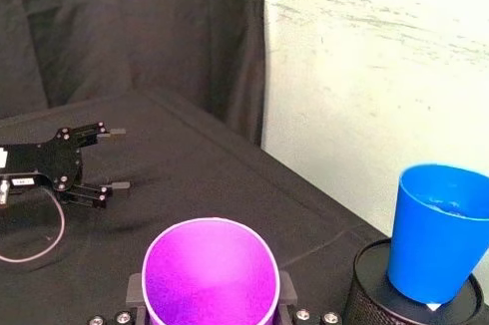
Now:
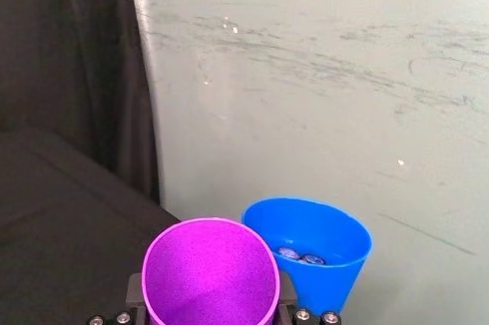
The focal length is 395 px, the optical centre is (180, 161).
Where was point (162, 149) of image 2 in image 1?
[268, 117]
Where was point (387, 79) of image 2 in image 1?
out of view
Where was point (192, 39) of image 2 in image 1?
[318, 13]
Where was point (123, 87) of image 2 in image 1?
[241, 55]
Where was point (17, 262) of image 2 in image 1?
[168, 196]
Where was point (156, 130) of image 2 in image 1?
[265, 98]
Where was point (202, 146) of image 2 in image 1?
[312, 117]
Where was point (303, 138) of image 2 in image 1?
[426, 117]
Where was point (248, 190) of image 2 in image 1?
[356, 164]
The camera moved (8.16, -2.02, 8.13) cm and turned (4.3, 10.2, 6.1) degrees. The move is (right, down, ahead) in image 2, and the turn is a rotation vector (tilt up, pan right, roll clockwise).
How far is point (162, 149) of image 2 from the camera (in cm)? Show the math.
Match in image 1: (268, 117)
Lens distortion: small
Without the rotation = (268, 117) rotated by (-4.3, -10.2, -6.1) degrees = (193, 142)
Parallax in x = 193 - 162 = 31 px
Pixels from centre = 193 - 180 = 13 px
Depth = (focal length · move right - pixels from centre · move ahead) / parallax = (395 · 8.16 - 13 · 8.13) / 31 = (3223.2 - 105.69) / 31 = 3117.51 / 31 = 100.6 cm
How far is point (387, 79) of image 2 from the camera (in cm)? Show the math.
Match in image 1: out of view, so can't triangulate
Depth ≈ 49.8 cm
